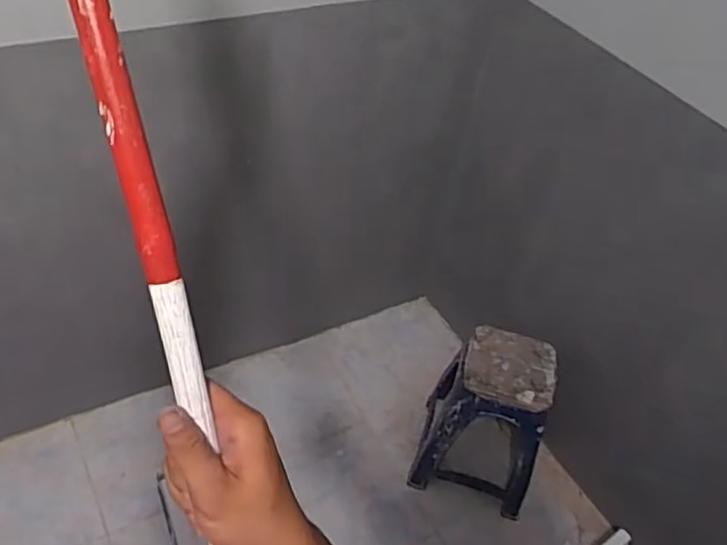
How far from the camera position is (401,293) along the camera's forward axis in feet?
7.300

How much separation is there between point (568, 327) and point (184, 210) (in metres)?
1.153

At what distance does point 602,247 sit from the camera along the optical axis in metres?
1.729

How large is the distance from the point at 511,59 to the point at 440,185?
18.14 inches

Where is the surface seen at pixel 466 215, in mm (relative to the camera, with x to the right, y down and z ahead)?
(309, -172, 1986)

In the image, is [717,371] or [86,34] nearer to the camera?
[86,34]

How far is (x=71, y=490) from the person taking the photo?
5.875 feet

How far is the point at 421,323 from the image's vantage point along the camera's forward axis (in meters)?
2.264

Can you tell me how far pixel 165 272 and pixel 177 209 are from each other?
4.335 feet

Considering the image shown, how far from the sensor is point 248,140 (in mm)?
1686

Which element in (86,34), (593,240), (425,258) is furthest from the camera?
(425,258)

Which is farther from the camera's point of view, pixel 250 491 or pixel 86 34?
pixel 250 491

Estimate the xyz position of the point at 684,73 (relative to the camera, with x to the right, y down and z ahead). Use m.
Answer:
(0.606, -0.376, 1.250)

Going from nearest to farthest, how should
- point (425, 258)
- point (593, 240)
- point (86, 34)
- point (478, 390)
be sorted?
point (86, 34) < point (478, 390) < point (593, 240) < point (425, 258)

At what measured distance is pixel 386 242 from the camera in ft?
7.003

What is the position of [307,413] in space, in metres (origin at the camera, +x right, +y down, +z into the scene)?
(-0.166, 0.413, 1.945)

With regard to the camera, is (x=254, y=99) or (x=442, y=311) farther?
(x=442, y=311)

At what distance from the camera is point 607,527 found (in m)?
1.761

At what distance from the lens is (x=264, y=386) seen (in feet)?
6.785

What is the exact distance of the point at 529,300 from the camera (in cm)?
203.1

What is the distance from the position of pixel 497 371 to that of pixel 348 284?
70.0cm

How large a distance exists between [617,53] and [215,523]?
128.6cm

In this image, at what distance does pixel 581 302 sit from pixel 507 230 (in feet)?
0.967
